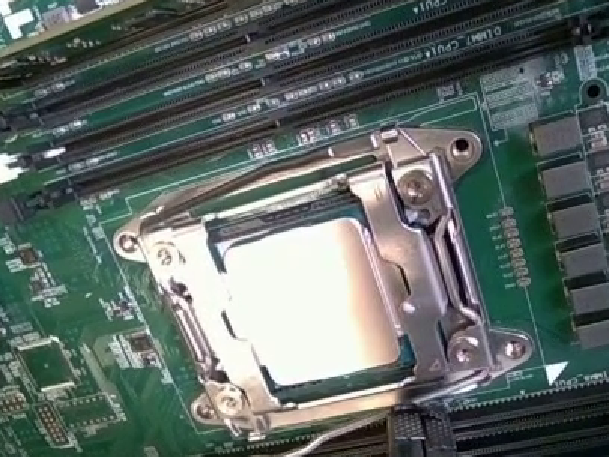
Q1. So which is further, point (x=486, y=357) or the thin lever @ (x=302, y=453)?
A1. That's the thin lever @ (x=302, y=453).

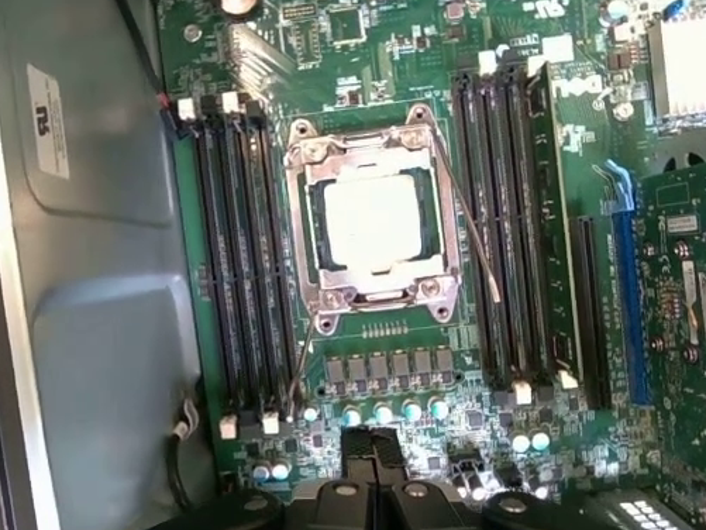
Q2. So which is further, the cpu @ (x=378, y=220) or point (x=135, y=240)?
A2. That's the cpu @ (x=378, y=220).

